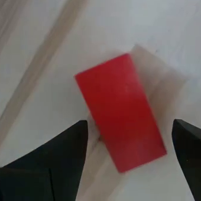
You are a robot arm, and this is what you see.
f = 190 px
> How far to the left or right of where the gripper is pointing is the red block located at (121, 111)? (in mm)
6 millimeters to the left
